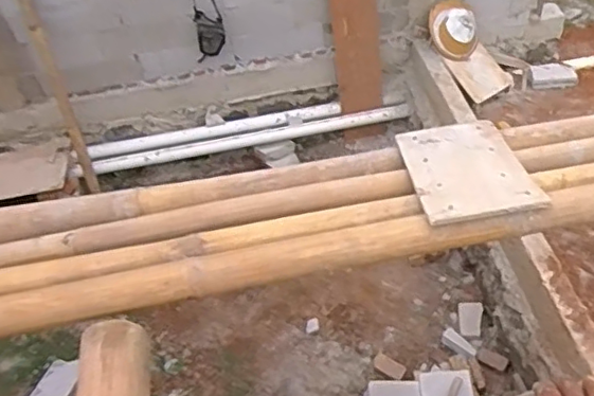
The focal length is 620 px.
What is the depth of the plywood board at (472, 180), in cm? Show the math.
Edges: (395, 136), (550, 201)
Actual size ≈ 26.4 cm
Apparent size = √((550 - 395)² + (201 - 136)²) = 168 px
Distance from the camera = focal length × actual size / apparent size = 620 × 26.4 / 168 = 97.4 cm
